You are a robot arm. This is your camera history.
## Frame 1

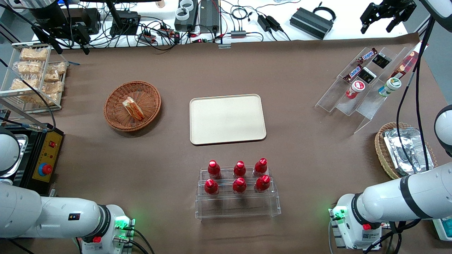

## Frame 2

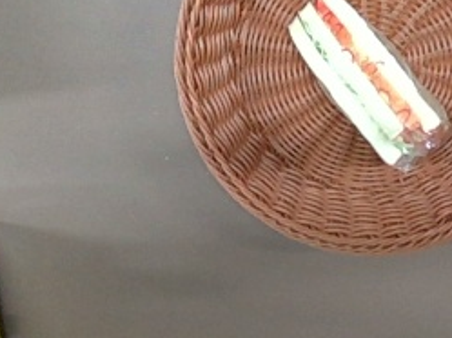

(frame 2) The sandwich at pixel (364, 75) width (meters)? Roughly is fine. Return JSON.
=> {"value_m": 0.05}
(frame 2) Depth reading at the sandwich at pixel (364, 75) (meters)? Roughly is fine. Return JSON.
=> {"value_m": 0.48}
